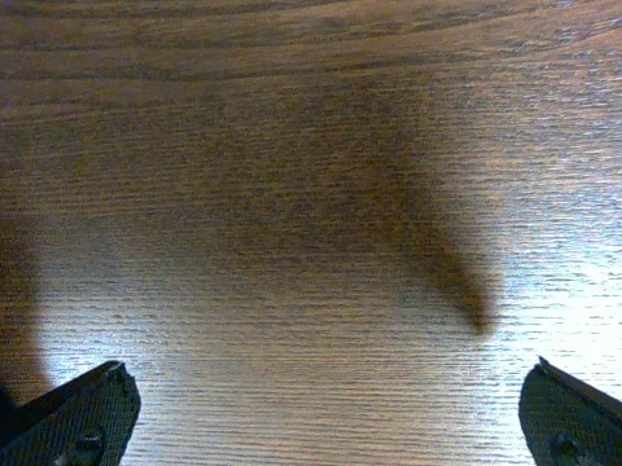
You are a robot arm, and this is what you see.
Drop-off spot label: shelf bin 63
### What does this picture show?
It is a close view of a bare wood-grain surface with a soft shadow across it and two dark gripper fingers at the bottom corners.

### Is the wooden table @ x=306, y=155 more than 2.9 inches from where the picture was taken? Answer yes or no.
yes

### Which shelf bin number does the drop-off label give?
The label gives shelf bin 63.

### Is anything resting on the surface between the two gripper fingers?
No, there is only bare surface between the two fingers.

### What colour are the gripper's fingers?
The gripper's fingers are black.

